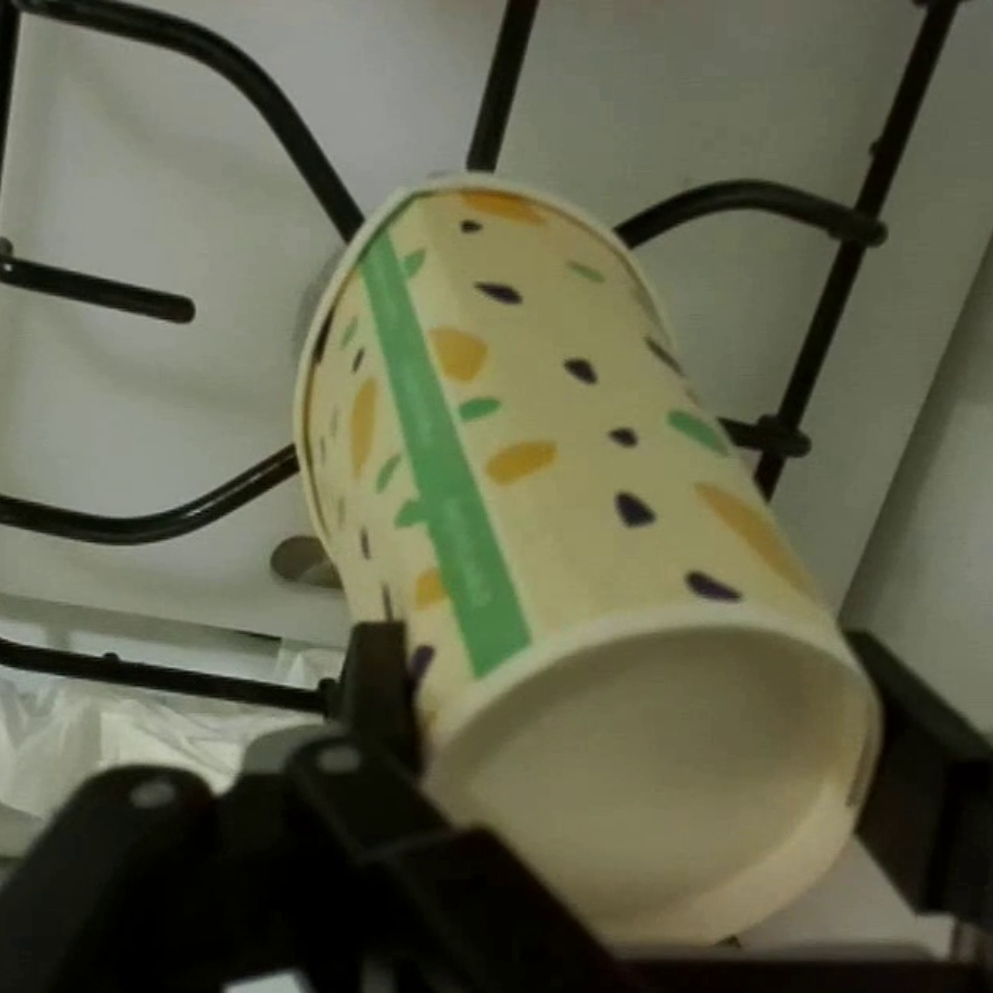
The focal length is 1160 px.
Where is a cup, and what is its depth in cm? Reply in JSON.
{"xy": [536, 508], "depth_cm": 14.9}
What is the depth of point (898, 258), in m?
0.34
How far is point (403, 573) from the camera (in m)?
0.16
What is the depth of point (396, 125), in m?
0.30
